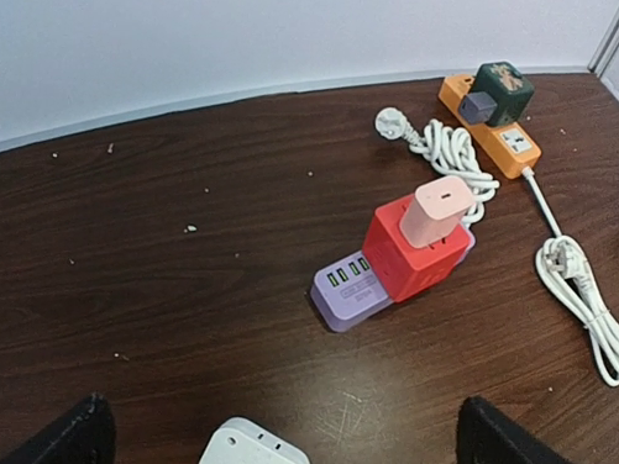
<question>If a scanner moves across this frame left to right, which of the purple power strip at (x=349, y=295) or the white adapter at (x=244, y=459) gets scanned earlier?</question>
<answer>The white adapter.</answer>
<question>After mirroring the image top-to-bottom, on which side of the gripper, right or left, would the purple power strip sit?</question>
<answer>Right.</answer>
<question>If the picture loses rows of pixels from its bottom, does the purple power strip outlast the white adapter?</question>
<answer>Yes.</answer>
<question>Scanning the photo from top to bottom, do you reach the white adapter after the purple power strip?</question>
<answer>Yes.</answer>
